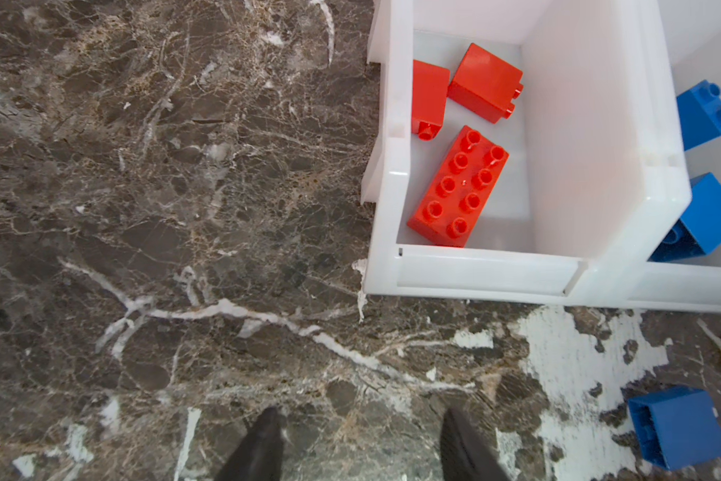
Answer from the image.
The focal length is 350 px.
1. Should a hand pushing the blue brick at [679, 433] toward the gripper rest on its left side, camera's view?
No.
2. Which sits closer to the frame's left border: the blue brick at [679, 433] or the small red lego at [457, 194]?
The small red lego.
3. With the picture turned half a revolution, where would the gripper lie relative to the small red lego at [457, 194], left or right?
Right.
